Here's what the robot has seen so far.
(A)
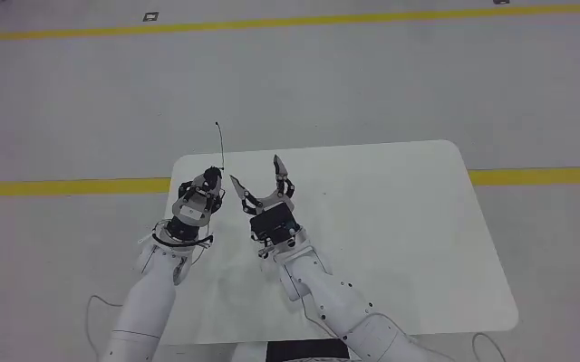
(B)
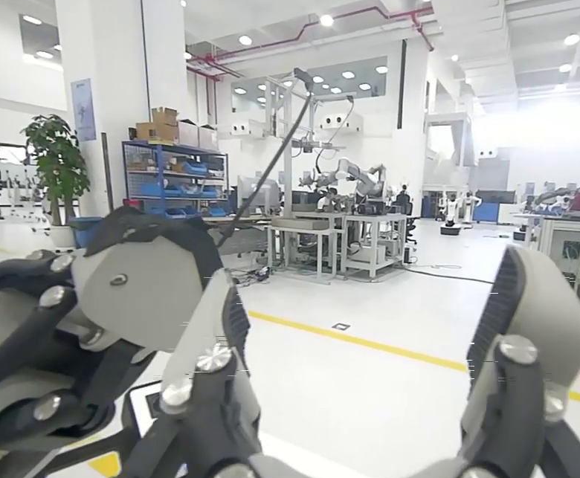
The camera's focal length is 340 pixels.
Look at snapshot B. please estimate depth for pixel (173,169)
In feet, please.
The depth is 15.7 ft.
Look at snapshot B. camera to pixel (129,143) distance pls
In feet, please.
Somewhere near 15.0 ft.
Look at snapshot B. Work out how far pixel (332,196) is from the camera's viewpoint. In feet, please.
Depth: 14.5 ft.
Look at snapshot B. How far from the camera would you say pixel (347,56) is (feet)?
22.0 ft, roughly.
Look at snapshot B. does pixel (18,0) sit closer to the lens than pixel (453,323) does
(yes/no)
no
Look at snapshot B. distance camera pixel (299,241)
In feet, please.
That's 15.3 ft.
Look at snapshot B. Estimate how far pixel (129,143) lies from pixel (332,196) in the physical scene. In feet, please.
Just about 8.2 ft.
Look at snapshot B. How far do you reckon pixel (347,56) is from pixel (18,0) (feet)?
Looks like 17.2 ft.
